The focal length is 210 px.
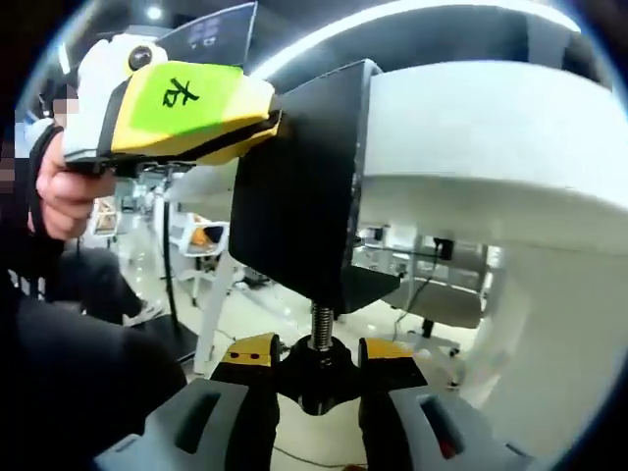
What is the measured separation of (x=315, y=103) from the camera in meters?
0.040

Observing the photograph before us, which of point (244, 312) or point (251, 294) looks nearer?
point (244, 312)

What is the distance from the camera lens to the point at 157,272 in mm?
1511

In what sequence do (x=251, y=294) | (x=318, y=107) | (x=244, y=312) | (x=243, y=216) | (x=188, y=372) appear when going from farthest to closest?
(x=251, y=294) → (x=244, y=312) → (x=188, y=372) → (x=243, y=216) → (x=318, y=107)

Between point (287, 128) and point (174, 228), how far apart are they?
162.0 centimetres

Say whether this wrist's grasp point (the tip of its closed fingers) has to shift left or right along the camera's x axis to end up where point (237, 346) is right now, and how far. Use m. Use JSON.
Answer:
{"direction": "left", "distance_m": 0.051}

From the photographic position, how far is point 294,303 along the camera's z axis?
5.348 ft

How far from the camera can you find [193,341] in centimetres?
76.1

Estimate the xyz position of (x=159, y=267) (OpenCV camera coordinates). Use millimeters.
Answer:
(-1576, 304, 1526)

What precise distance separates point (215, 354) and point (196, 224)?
85.6 cm

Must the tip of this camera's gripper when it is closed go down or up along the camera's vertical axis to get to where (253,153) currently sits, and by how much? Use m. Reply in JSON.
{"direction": "up", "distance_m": 0.080}

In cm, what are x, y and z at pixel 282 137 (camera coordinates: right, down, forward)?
(-1.0, -2.5, 4.7)

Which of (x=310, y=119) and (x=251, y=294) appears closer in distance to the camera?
(x=310, y=119)

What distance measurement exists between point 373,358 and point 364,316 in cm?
159.3

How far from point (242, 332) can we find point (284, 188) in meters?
1.286

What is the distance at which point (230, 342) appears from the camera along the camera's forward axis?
0.950 meters

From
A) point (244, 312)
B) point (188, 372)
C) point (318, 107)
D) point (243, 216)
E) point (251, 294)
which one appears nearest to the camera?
point (318, 107)

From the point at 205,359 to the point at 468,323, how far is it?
1.086 metres

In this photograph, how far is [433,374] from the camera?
2.504 ft

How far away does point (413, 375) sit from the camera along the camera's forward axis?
0.201 ft

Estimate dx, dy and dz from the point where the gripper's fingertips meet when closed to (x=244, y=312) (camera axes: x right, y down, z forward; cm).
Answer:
(-57.1, 49.5, 121.4)

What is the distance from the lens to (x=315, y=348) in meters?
0.079

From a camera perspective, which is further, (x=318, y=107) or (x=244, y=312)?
(x=244, y=312)

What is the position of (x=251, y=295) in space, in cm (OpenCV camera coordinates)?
(-60.8, 51.3, 165.0)

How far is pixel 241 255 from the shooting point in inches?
2.45

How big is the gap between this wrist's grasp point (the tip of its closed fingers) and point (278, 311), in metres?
1.460

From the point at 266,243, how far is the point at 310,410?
7.5cm
